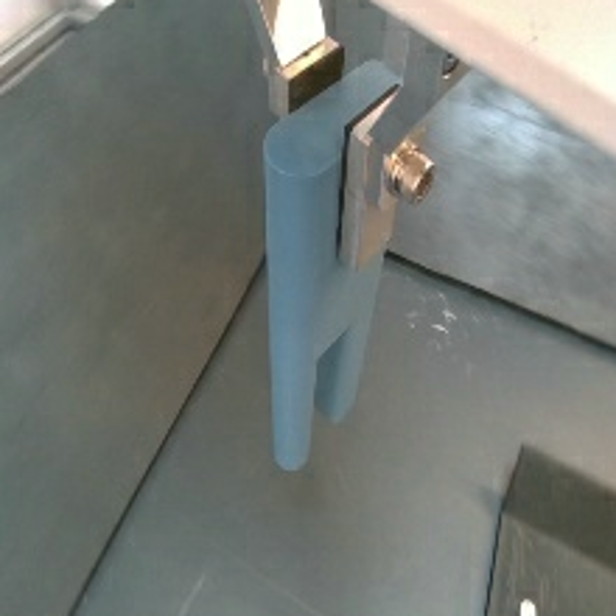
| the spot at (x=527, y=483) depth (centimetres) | 31 |
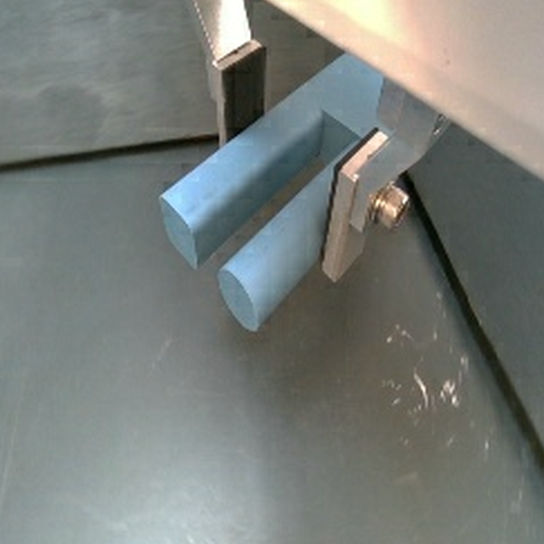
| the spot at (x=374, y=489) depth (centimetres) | 16 |
